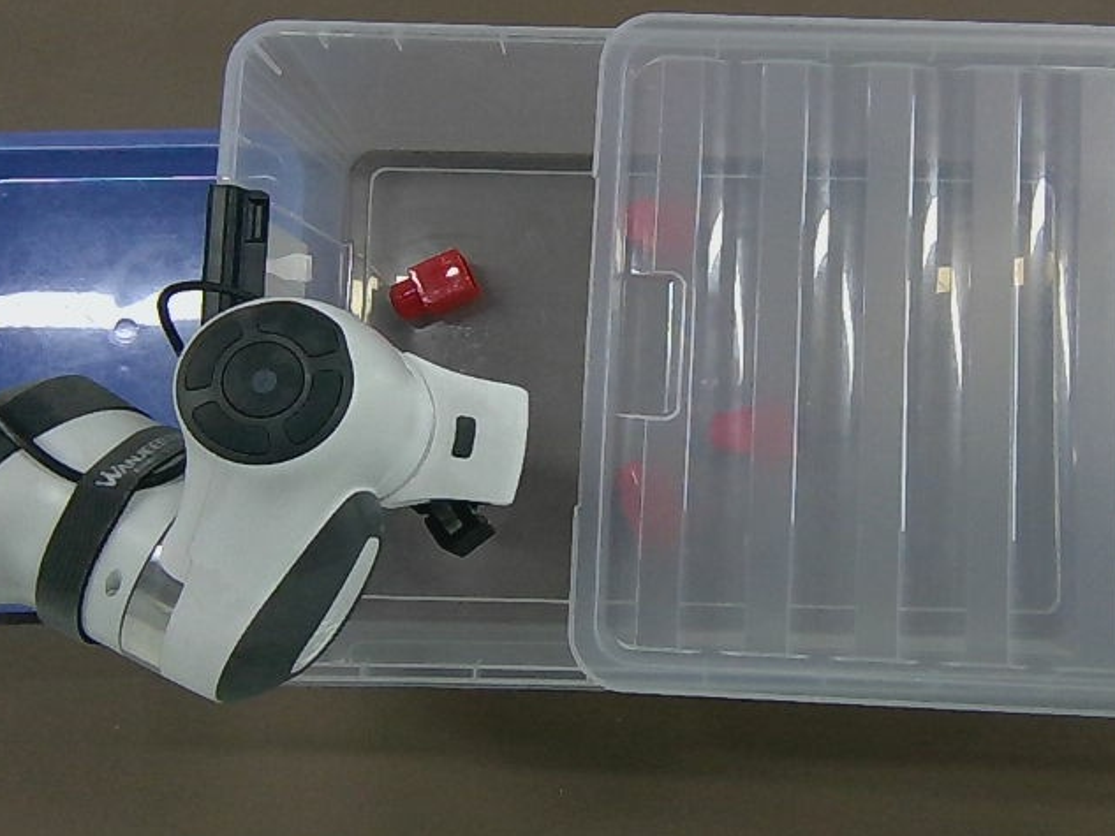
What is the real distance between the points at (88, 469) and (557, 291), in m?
0.41
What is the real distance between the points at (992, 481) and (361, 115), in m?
0.52
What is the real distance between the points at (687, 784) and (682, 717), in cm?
4.5
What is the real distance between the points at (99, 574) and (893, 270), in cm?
43.4
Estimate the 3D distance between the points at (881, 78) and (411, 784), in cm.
56.0
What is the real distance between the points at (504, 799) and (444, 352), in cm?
31.1
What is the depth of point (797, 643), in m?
0.67
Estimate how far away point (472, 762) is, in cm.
83.2
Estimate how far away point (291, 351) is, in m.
0.49
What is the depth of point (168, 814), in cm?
81.6
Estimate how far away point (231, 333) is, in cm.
48.6
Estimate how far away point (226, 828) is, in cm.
81.8
